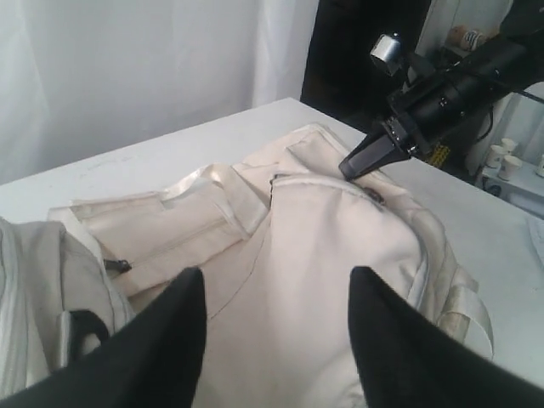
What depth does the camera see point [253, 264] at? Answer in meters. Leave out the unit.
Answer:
0.468
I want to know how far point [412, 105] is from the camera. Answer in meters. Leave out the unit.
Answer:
0.400
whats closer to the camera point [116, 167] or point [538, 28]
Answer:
point [538, 28]
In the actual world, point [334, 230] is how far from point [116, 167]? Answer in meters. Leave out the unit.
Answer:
0.427
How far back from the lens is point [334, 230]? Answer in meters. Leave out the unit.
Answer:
0.382
